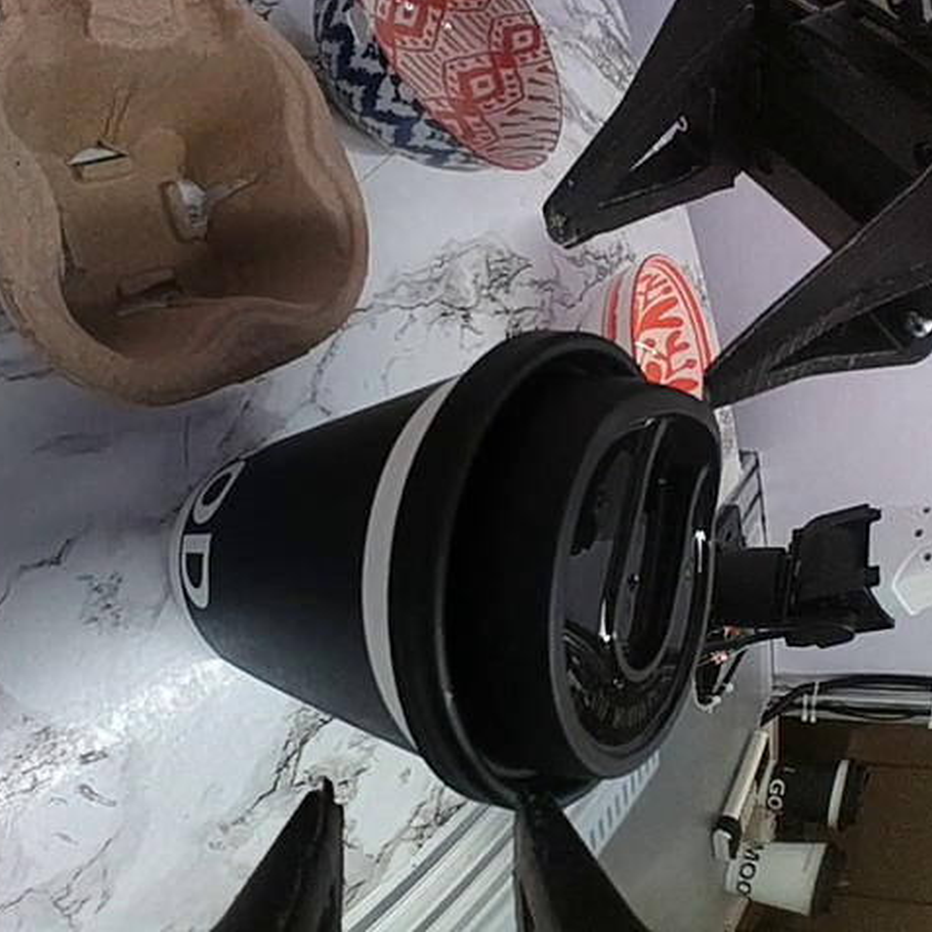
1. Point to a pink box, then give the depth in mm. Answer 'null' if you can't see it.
null
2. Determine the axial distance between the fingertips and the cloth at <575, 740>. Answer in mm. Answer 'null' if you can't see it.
null
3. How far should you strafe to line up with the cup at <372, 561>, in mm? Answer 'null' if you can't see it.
left 9 mm
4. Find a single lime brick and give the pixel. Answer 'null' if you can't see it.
null
